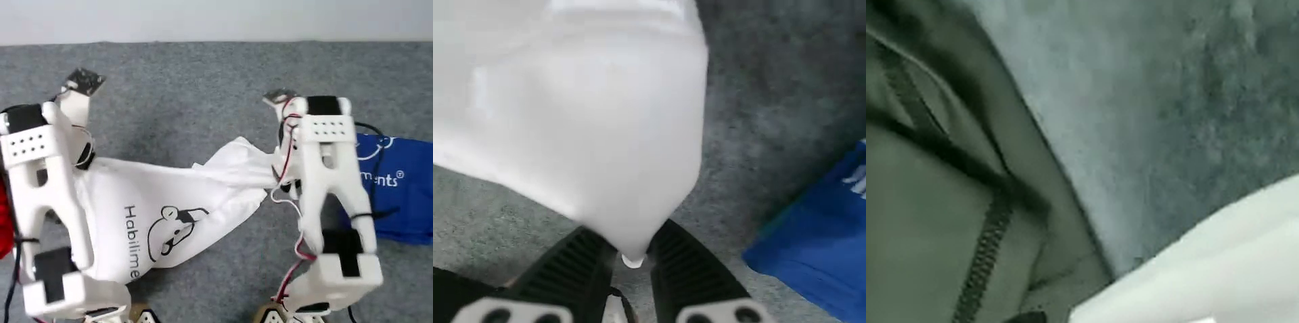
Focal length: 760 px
Depth to pixel (1180, 108), please.
A. 5.0 inches
B. 8.5 inches
B.
Depth to pixel (1214, 102), please.
A. 1.5 inches
B. 8.4 inches
C. 2.7 inches
D. 4.8 inches
B.
Depth to pixel (958, 271), please.
A. 17.0 inches
B. 4.2 inches
C. 8.5 inches
C.
Depth to pixel (925, 98), please.
A. 1.8 inches
B. 0.9 inches
C. 8.1 inches
D. 3.9 inches
C.
Depth to pixel (984, 86), please.
A. 4.4 inches
B. 8.4 inches
C. 15.9 inches
B.
